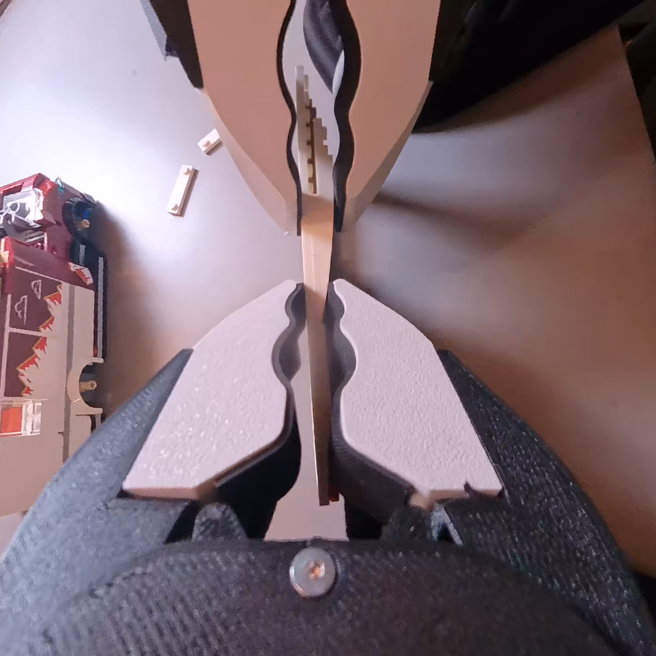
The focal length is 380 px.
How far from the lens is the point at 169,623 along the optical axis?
0.046 meters

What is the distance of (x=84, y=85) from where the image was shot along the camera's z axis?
27.1cm

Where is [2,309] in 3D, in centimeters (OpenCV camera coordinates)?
(-15.1, -0.9, 16.8)

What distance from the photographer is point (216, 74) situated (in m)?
0.099

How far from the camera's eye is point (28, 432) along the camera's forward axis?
0.566 feet

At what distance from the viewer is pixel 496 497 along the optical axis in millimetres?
65

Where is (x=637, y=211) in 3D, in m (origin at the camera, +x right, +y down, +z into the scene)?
(0.133, -0.051, 0.166)

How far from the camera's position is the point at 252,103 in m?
0.104

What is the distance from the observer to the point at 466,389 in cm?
8.6

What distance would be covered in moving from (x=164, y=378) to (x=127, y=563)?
0.039 meters

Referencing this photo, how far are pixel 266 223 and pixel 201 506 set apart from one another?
174 millimetres

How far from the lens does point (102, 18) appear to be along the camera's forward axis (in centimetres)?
28.0

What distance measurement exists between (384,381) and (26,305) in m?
0.187

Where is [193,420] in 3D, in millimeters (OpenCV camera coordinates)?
(-27, 18, 76)

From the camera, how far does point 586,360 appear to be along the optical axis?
0.530 feet

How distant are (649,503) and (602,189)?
130mm
